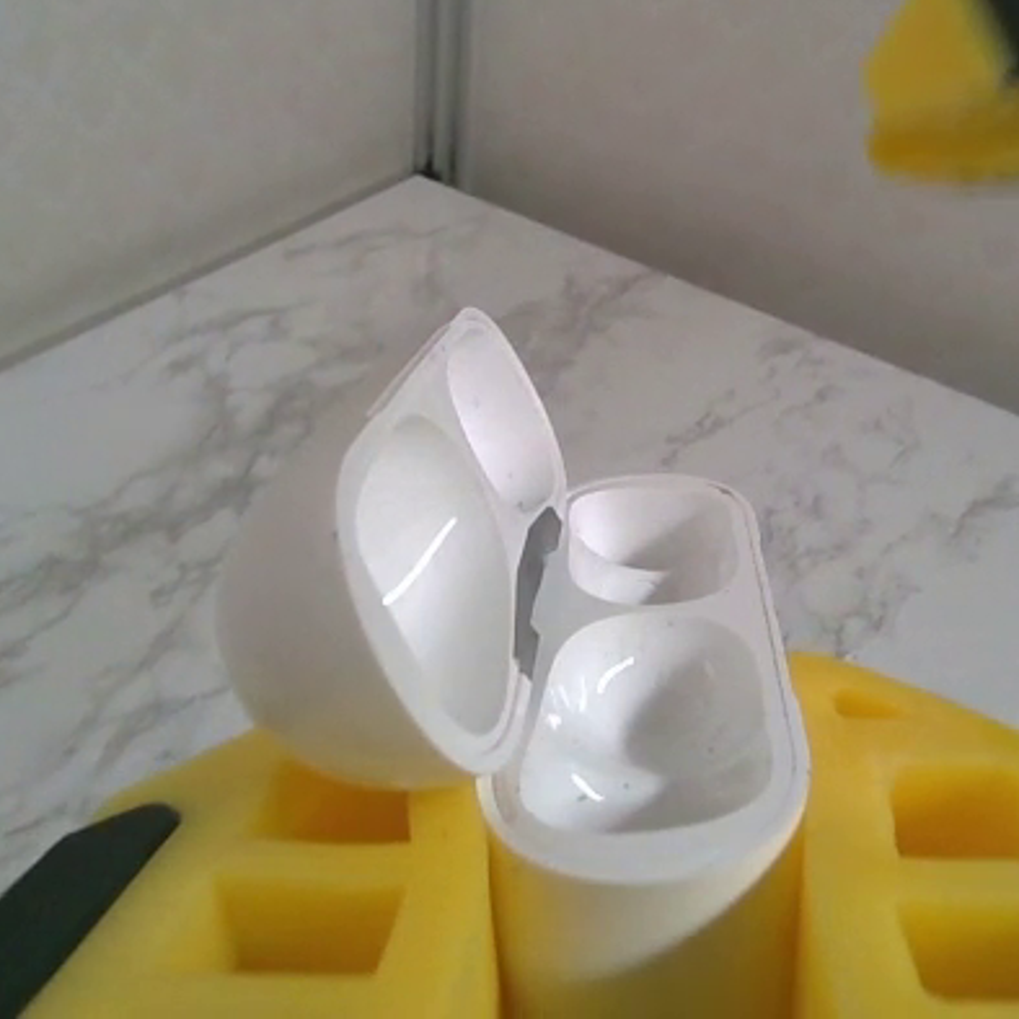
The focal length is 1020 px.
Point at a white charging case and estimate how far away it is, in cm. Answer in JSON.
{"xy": [443, 616], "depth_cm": 7.1}
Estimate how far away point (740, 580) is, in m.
0.082
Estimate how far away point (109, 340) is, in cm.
61.5
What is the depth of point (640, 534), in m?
0.094
